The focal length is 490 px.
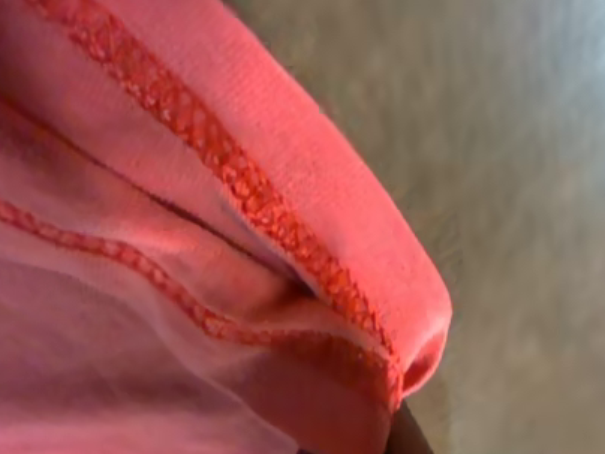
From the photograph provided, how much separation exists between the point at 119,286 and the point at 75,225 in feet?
0.04

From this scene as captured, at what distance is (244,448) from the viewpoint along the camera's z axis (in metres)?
0.10

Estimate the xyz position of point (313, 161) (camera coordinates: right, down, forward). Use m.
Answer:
(0.002, -0.010, 0.073)

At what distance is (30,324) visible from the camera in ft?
0.32

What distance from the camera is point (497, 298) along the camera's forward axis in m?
0.08

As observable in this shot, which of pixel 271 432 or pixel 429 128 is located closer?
pixel 429 128

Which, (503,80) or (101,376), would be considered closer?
(503,80)

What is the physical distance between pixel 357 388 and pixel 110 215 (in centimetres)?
5.0

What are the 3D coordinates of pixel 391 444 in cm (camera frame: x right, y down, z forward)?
(1.3, 3.1, 6.8)

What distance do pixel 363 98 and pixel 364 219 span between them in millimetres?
19

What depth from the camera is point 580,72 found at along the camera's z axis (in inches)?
2.40

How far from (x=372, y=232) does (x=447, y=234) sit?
12 mm

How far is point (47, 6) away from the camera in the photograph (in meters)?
0.07

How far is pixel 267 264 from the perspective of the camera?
0.08 meters

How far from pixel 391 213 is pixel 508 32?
0.03 metres

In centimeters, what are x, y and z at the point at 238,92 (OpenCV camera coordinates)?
(-0.9, -1.9, 7.1)

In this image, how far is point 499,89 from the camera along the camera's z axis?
0.06m

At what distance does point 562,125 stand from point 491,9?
0.061 feet

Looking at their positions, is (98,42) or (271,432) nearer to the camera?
(98,42)

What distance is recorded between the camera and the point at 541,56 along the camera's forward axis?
0.200 feet

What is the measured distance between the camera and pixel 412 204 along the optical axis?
74mm
